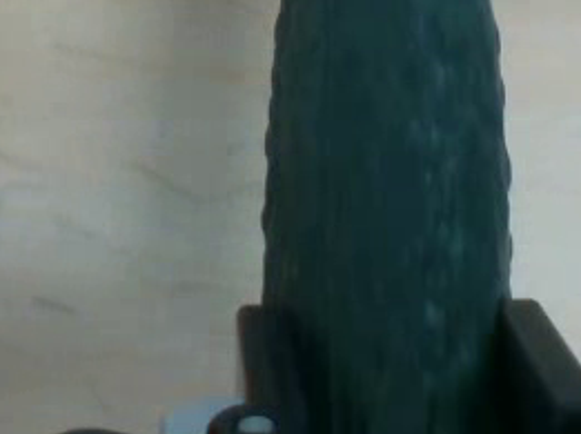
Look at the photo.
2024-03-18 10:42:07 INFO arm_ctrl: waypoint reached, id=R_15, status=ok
What is the distance between the camera and pixel [404, 406]? In cm, please. Round it. Just the number.

18

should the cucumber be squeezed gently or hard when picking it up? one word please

gently

In the actual world, pixel [493, 168] is how far from pixel [299, 99]? In cm, please. Round it. Just the number.

3

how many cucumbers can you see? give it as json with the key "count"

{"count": 1}

I want to know how far the cucumber @ [386, 116] is from the camera. In cm, please. Round it. Just the number.

19

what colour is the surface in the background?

pale beige, almost white

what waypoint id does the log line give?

the waypoint id in the log is R_15.

